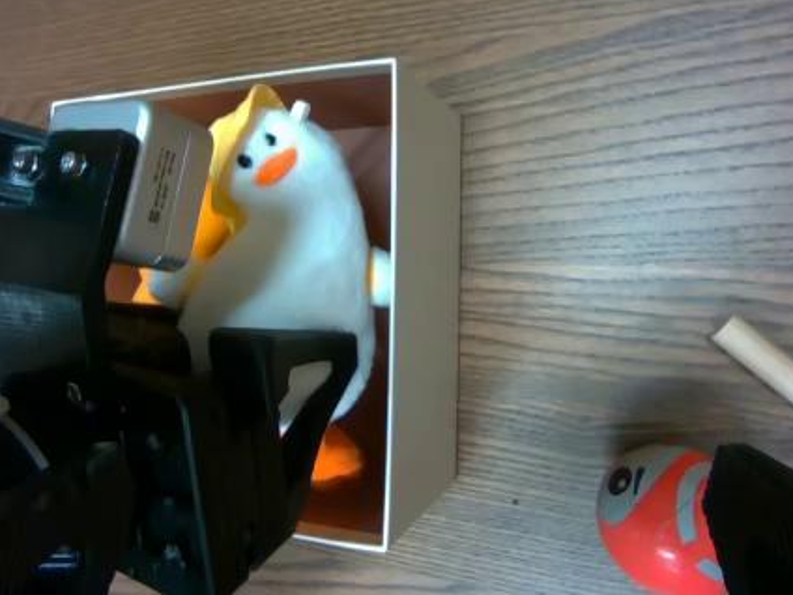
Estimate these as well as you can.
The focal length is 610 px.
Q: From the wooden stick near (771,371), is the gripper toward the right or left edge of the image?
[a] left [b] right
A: [a] left
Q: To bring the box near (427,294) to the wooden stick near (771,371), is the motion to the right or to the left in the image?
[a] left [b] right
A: [b] right
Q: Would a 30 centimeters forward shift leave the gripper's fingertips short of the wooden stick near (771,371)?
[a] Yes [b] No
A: [b] No
